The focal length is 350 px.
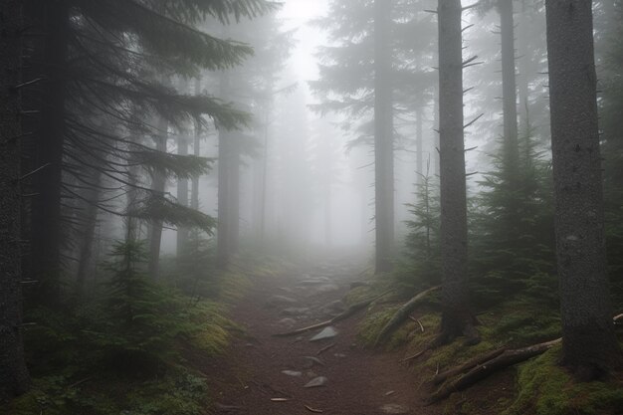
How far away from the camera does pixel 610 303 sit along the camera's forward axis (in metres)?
4.44

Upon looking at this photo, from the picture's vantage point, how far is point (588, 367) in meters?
4.20

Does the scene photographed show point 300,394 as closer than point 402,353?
Yes

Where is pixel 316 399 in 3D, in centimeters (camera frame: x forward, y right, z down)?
(612, 9, 332)

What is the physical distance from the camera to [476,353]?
5898mm

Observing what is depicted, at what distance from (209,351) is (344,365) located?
2.86 metres

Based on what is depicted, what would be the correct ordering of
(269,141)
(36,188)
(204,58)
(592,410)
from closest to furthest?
(592,410) < (36,188) < (204,58) < (269,141)

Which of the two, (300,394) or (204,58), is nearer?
(300,394)

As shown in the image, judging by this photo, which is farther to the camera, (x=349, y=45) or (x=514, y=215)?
(x=349, y=45)

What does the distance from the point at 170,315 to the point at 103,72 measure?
21.4 feet

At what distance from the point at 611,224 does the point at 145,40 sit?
10.9 meters

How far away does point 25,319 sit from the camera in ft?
18.9

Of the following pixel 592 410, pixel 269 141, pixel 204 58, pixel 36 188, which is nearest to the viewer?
pixel 592 410

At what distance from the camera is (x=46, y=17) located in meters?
7.44

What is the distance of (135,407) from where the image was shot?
4.75 meters

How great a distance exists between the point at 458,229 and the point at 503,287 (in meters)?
1.69

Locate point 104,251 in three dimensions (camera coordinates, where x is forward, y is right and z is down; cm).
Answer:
(1869, -1091, 231)

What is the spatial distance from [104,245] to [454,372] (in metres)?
18.0

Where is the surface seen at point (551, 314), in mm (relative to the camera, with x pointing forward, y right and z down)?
(5777, 3924, 1755)

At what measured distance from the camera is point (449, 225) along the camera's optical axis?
23.2 feet

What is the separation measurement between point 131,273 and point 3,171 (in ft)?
6.97

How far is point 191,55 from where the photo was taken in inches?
347

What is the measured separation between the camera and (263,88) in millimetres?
30328
